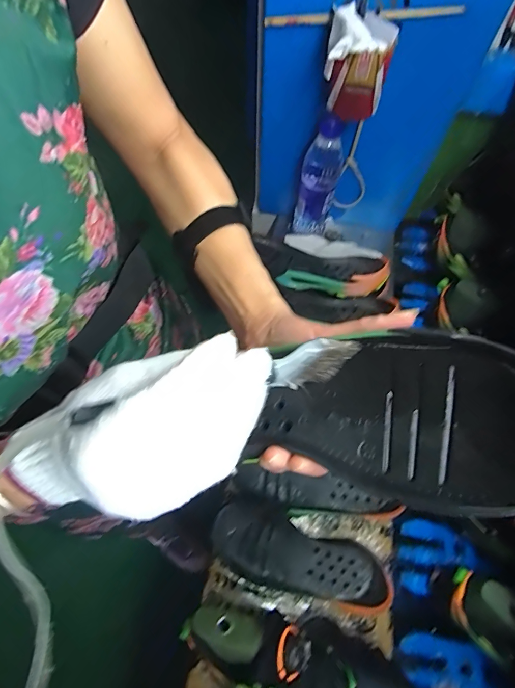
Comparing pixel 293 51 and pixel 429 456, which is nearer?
pixel 429 456

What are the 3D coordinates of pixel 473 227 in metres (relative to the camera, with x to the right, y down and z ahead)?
(0.382, -0.206, 0.658)

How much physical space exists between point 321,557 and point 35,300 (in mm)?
456

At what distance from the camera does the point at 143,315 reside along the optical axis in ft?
1.240

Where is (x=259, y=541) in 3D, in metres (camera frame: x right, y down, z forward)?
(0.003, 0.261, 0.492)

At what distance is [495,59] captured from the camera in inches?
18.99

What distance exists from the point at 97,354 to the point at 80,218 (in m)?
0.159

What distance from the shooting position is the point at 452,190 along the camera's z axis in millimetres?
742

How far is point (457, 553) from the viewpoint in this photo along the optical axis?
1.779 ft

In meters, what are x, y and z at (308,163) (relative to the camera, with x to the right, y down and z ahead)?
(0.084, -0.297, 0.614)

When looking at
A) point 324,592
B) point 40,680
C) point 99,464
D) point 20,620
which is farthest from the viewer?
point 20,620

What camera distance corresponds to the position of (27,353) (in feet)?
0.727

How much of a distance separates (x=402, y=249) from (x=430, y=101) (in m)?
0.288

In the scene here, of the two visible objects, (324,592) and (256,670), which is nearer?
(256,670)

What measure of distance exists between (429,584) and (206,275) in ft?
1.739

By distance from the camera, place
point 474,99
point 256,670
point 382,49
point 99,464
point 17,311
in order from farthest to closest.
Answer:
point 474,99 → point 382,49 → point 256,670 → point 17,311 → point 99,464

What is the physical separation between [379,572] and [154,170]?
52.0 centimetres

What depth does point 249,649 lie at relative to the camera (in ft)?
1.162

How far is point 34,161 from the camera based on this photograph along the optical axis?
177 mm

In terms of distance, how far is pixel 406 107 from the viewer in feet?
1.936

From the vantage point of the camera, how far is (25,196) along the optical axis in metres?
0.177

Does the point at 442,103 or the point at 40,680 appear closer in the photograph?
the point at 40,680

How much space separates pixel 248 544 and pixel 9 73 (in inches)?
20.05
